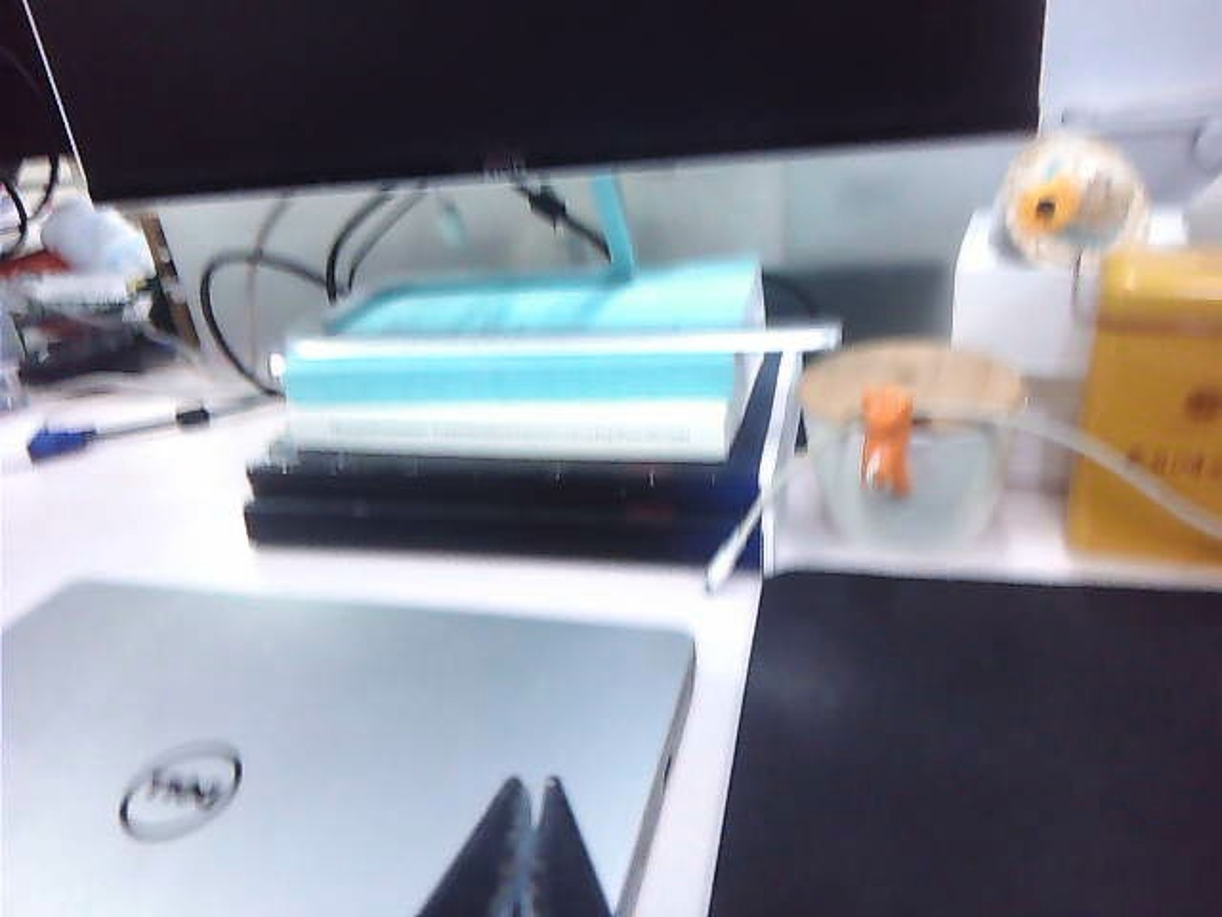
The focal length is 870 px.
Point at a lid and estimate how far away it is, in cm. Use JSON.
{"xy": [944, 377], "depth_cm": 41.6}
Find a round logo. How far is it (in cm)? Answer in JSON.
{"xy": [184, 788], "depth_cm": 30.6}
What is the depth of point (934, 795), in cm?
29.1
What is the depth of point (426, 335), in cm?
49.4
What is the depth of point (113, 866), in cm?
27.8
